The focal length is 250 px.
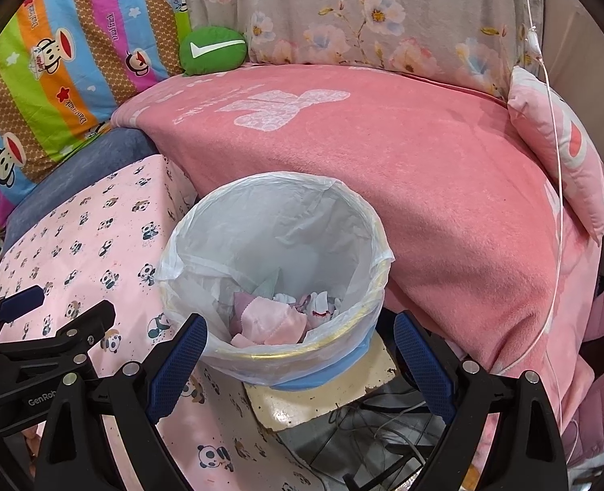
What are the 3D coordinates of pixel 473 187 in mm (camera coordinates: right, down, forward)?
(221, -75, 260)

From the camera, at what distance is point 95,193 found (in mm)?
399

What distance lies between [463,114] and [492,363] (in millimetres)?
488

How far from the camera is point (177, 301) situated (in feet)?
0.72

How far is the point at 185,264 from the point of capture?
0.789ft

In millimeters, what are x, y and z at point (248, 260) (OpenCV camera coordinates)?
(-90, 24, 412)

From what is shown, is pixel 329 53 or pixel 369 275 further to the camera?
pixel 329 53

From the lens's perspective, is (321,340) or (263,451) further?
(263,451)

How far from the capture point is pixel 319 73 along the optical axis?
0.66 m

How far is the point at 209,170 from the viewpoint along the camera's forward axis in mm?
484

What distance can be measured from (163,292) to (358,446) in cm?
82.2

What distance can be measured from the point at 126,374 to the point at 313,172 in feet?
1.00

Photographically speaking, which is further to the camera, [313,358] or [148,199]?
[148,199]

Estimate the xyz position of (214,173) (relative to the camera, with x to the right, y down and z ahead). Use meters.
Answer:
(-0.178, -0.147, 0.475)

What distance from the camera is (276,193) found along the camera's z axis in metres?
0.35

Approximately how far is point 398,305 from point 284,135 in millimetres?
308

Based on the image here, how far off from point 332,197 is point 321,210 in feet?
0.11

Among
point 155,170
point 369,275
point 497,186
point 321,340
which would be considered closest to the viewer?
point 321,340

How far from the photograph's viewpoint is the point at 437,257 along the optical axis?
256 mm

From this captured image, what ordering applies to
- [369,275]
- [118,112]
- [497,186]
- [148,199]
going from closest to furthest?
[369,275] < [497,186] < [148,199] < [118,112]

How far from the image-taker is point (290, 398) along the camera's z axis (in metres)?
0.36

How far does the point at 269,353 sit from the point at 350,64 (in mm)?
1003

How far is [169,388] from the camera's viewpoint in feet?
0.22
